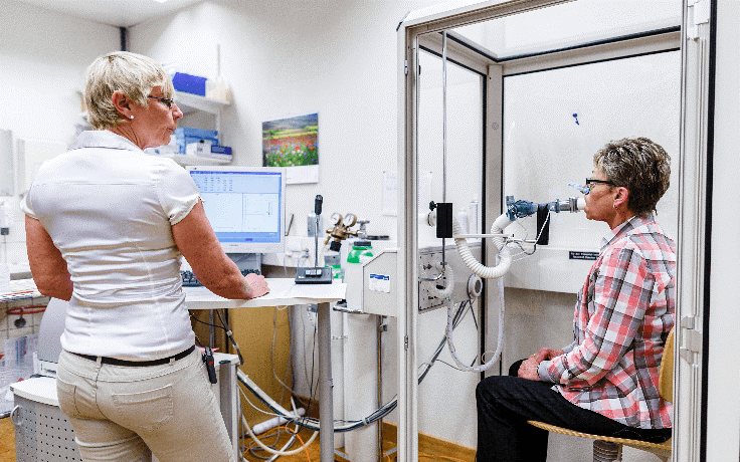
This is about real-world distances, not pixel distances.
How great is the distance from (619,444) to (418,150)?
106cm

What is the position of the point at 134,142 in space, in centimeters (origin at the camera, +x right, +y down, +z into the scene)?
(-54, -20, 115)

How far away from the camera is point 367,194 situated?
8.35 feet

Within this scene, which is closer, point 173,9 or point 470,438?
point 470,438

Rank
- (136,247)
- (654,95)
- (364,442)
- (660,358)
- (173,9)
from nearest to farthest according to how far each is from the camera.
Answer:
(136,247)
(660,358)
(654,95)
(364,442)
(173,9)

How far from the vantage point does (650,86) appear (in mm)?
1787

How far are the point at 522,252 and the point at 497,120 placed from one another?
57cm

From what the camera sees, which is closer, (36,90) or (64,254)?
(64,254)

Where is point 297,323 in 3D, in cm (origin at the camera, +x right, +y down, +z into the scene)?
(-40, 51, 279)

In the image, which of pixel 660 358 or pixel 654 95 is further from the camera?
pixel 654 95

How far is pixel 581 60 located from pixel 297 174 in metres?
1.58

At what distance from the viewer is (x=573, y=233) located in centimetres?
197

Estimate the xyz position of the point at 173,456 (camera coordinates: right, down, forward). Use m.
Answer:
(-0.43, 0.50, 1.11)

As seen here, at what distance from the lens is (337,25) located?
103 inches

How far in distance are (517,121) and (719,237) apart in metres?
1.18

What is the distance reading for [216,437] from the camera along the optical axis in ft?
3.75

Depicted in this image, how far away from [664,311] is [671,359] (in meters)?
0.16

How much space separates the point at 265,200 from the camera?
2195 mm

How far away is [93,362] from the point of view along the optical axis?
1010 mm

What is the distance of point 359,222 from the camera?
232 centimetres

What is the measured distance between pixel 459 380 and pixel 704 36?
163cm

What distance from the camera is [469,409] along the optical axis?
7.31 ft

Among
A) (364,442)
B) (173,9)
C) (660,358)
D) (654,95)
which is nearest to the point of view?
(660,358)
